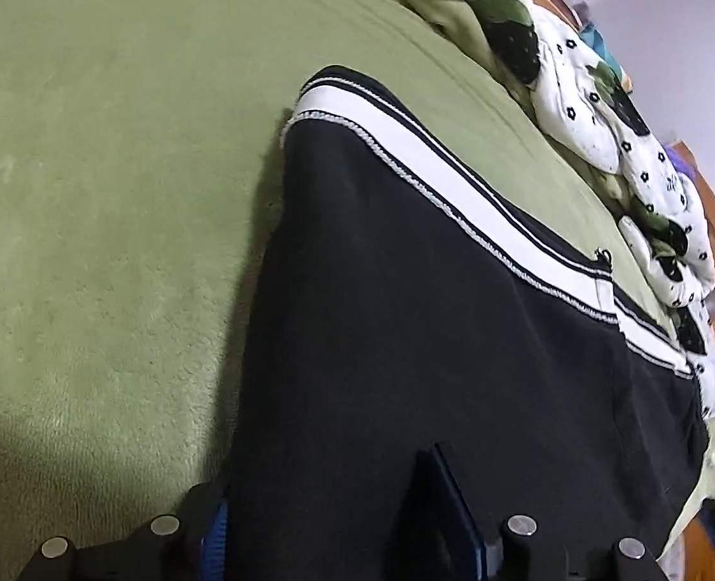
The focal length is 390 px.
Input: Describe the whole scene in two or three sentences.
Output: A black fabric item with a white stripe along its top band lies on a soft green surface. A bunched white cloth with a black and green print is at the upper right. Dark gripper fingers with round metal fasteners show at the bottom edge.
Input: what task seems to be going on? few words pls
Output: Handling or folding a garment
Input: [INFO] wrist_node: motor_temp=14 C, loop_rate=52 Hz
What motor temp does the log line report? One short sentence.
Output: The motor temperature is 14 C.
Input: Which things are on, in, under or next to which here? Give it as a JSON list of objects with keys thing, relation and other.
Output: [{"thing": "black fabric item with white stripe", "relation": "on", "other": "green soft surface"}, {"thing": "bunched white patterned cloth", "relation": "next to", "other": "black fabric item with white stripe"}]
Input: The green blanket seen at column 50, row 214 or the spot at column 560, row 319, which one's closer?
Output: green blanket seen at column 50, row 214
